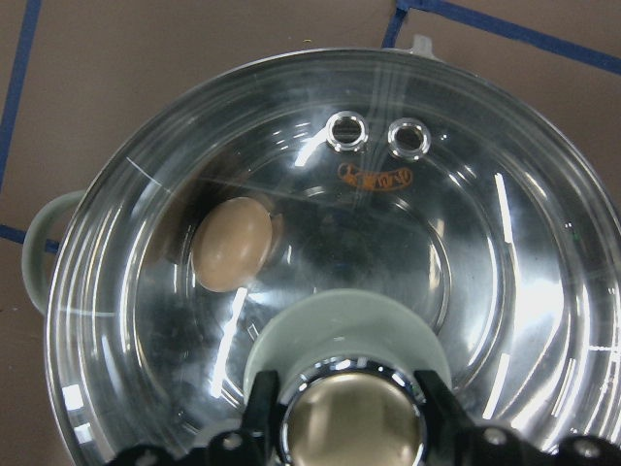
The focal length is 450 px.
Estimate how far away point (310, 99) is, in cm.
20.0
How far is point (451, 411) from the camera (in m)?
0.125
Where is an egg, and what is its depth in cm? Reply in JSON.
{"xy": [231, 242], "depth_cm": 24.5}
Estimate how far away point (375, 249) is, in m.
0.276
